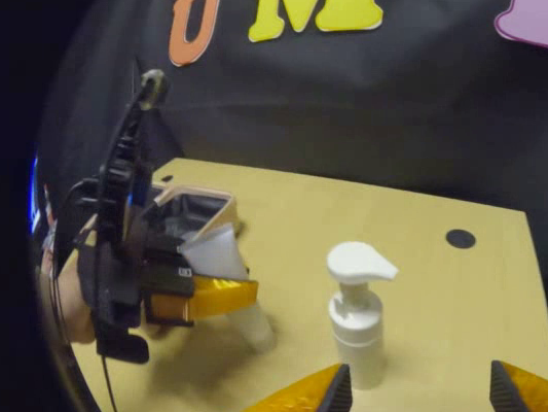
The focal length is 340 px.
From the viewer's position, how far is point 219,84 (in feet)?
2.728

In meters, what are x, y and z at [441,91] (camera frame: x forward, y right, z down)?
(0.567, 0.299, -0.265)

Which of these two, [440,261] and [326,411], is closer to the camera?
[326,411]

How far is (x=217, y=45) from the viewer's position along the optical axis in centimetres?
78.3

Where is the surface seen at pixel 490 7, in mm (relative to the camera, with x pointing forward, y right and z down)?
(430, 327, -435)

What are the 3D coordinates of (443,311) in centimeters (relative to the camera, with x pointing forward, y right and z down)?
(39.6, 22.5, 16.4)

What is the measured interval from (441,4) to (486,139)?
0.329 m

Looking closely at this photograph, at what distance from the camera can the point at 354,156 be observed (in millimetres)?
750

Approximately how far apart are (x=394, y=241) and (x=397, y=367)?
0.270 metres

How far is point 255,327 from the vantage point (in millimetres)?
371

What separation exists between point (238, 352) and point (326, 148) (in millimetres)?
543

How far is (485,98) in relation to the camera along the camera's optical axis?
52.6 centimetres

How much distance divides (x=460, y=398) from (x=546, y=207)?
1.788 feet

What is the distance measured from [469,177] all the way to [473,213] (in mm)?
99

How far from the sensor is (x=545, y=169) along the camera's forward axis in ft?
1.707

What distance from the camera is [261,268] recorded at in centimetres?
55.5

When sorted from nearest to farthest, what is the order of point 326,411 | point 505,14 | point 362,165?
1. point 326,411
2. point 505,14
3. point 362,165

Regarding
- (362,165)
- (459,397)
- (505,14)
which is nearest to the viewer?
(459,397)

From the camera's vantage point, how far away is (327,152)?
0.782 m

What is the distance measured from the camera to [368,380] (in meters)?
0.308

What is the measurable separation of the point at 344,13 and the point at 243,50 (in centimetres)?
26.9

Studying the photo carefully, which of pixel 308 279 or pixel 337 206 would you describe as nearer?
pixel 308 279

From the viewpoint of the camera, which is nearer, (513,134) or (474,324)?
(474,324)
